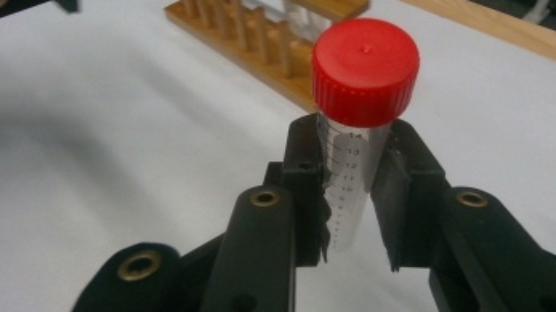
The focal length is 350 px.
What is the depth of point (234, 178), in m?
0.267
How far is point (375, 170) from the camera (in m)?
0.087
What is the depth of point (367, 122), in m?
0.064
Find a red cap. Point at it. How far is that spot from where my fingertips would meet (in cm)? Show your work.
Where the fingertips would meet: pixel (341, 146), depth ≈ 11.2 cm
Red cap: pixel (364, 55), depth ≈ 6.2 cm
Ahead = object depth − fingertip depth = 6.2 − 11.2 = -5.0 cm
Right of the fingertips ≈ 0.0 cm
Down from the fingertips ≈ -1.9 cm
Straight-line distance = √(ahead² + right² + down²) = √((-5.0)² + 0.0² + (-1.9)²) = 5.3 cm
